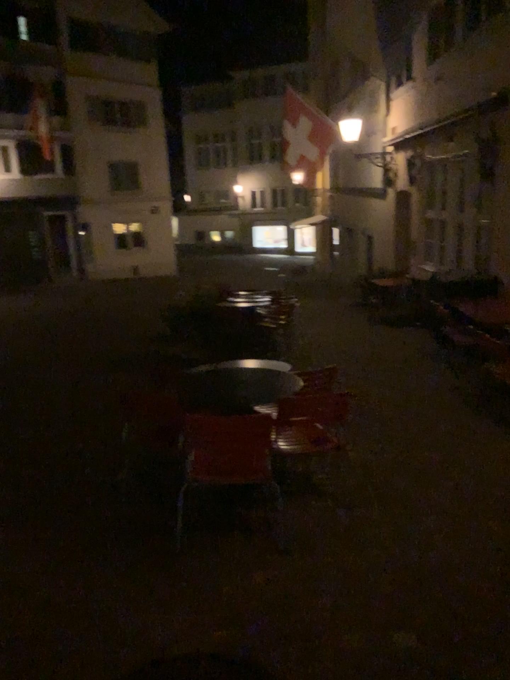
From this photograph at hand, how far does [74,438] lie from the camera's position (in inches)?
175

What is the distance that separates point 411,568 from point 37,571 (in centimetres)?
178

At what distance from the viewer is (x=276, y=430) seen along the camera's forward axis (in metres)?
3.16

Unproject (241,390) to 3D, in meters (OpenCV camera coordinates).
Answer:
(-0.07, 0.32, 3.15)

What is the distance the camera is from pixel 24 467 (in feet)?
12.9

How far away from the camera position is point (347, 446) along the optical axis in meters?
4.26

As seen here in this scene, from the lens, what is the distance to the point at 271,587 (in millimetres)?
2561

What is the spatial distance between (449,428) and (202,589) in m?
2.69

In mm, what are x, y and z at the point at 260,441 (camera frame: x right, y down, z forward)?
(34, 568, 2984)

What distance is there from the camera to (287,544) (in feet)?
9.57

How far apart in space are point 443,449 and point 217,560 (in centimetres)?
205

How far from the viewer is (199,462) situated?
2.99 m

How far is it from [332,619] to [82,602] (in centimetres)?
107

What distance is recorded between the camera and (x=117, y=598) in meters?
2.49

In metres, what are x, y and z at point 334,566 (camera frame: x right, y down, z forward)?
(0.39, 1.12, 2.72)

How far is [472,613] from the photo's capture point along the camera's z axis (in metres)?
2.36
